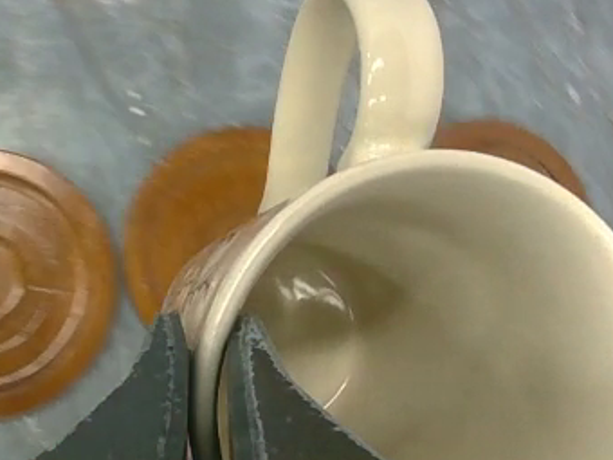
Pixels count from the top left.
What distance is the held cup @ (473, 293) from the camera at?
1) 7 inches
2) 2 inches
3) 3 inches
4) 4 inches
1) 7 inches
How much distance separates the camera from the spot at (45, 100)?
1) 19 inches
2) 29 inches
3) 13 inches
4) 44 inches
3) 13 inches
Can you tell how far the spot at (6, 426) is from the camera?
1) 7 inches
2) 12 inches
2) 12 inches
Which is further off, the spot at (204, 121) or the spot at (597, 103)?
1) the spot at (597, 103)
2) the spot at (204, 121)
1) the spot at (597, 103)
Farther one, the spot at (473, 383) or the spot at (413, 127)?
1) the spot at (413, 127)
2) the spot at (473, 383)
2) the spot at (473, 383)
